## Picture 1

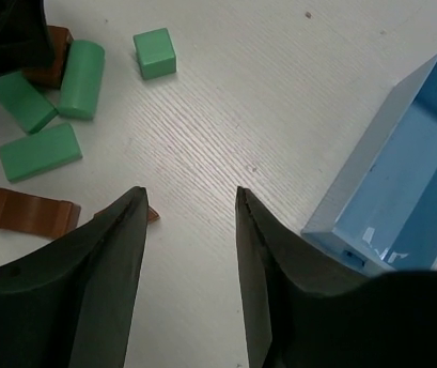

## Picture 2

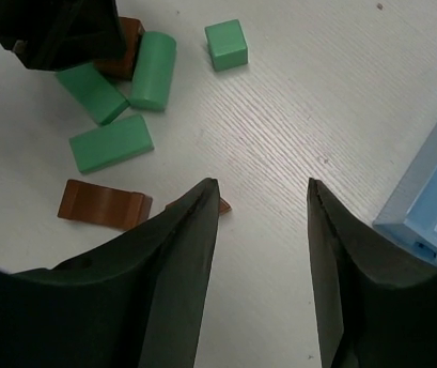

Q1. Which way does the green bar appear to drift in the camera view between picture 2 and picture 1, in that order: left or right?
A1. left

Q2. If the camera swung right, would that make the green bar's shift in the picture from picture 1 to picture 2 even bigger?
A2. no

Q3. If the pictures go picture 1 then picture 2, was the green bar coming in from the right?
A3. no

